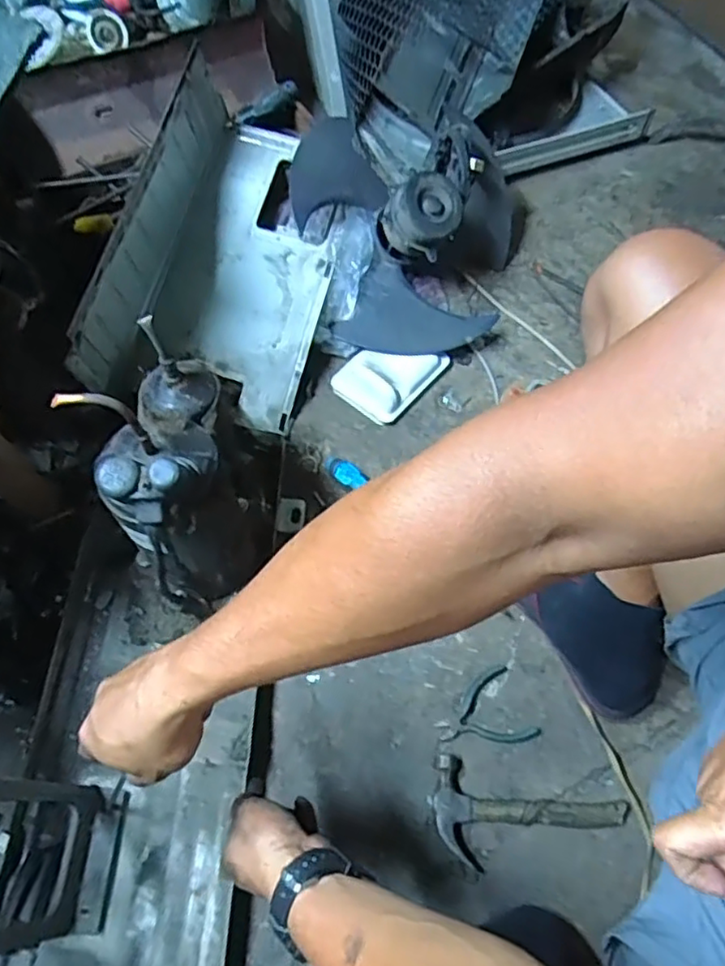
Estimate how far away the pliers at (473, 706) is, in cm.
74.8
